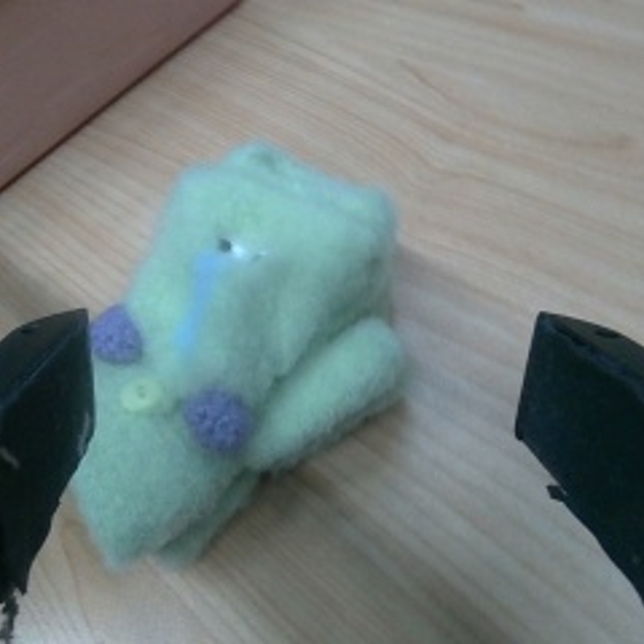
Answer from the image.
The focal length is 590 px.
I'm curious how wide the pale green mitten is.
around 0.072 meters
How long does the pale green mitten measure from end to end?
around 0.117 meters
